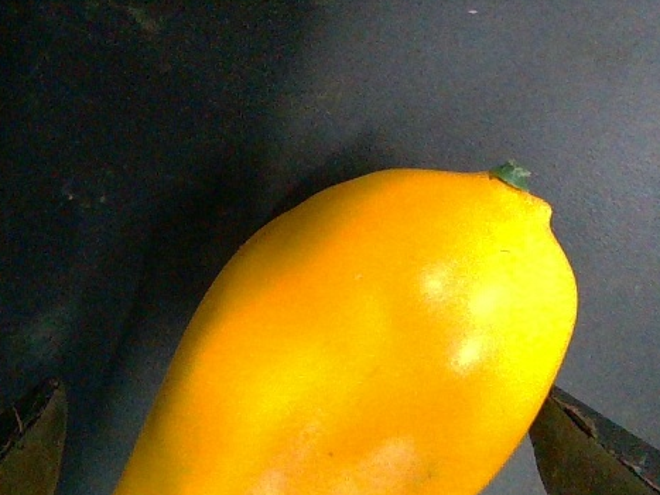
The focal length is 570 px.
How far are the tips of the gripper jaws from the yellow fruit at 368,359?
Around 0.021 m.

